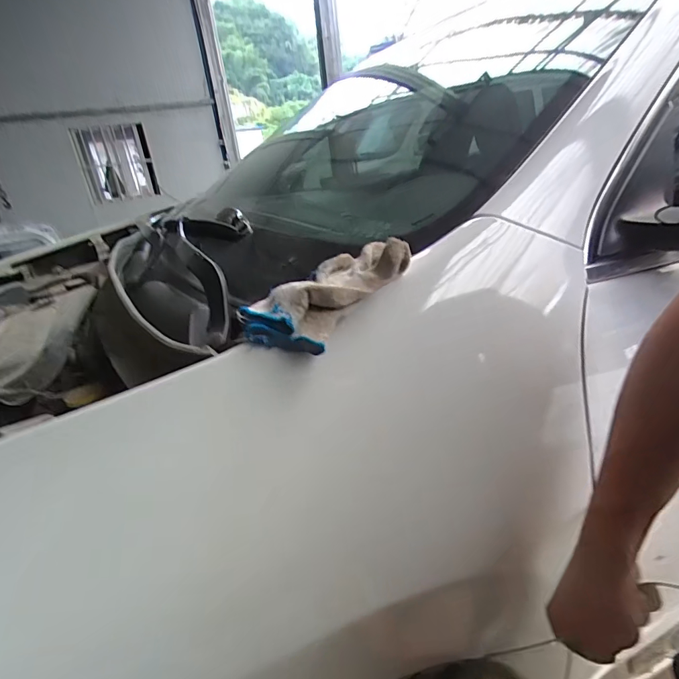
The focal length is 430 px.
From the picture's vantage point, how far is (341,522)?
1.299 ft

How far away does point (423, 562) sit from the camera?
0.393 metres

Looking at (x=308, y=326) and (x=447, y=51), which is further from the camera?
(x=447, y=51)

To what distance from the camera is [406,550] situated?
39.7 cm

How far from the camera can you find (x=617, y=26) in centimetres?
100.6

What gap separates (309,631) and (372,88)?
4.954ft

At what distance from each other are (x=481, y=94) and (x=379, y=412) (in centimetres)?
93.4

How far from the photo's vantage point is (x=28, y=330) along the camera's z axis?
1.047 meters

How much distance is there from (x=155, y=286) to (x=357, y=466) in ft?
1.752

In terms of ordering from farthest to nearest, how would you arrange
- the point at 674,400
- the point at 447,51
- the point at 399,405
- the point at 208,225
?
the point at 447,51 > the point at 208,225 > the point at 399,405 > the point at 674,400

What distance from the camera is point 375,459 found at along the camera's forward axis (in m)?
0.417

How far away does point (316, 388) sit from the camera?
398 mm

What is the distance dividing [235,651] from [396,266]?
13.46 inches

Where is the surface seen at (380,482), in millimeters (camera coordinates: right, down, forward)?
(40, 139, 414)

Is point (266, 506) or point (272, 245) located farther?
point (272, 245)

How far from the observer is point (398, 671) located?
1.285 ft

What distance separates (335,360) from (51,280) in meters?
1.488

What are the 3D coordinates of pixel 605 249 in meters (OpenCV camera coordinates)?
(0.310, -0.105, 0.496)

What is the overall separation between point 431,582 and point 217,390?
259mm

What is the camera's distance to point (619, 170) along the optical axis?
1.610 feet

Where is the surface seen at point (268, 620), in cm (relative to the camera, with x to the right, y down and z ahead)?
(-5.9, 23.2, 35.1)

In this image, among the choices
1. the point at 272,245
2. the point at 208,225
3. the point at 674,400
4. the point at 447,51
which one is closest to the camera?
the point at 674,400
